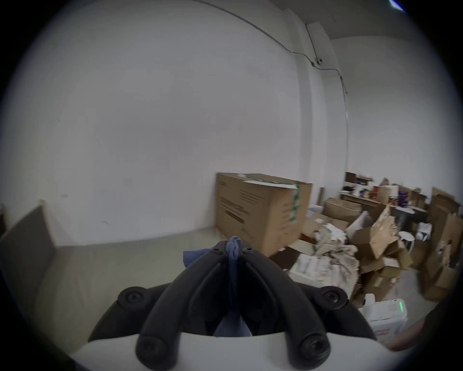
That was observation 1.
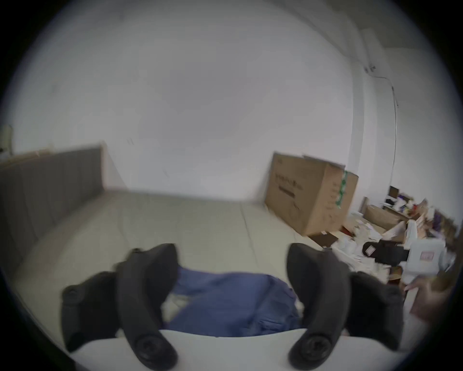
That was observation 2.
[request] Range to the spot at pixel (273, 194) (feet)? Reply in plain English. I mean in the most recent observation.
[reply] About 4.0 feet.
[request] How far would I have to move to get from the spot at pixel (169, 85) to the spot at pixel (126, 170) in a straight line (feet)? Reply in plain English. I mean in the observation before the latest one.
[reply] About 2.3 feet apart.
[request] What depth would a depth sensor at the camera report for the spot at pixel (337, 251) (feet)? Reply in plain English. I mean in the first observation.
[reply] Looks like 2.3 feet.
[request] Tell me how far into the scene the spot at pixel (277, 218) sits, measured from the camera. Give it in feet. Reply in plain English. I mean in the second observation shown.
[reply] Close to 3.6 feet.
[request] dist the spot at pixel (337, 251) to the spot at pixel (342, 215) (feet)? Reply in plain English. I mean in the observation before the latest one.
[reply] About 2.5 feet, straight-line.
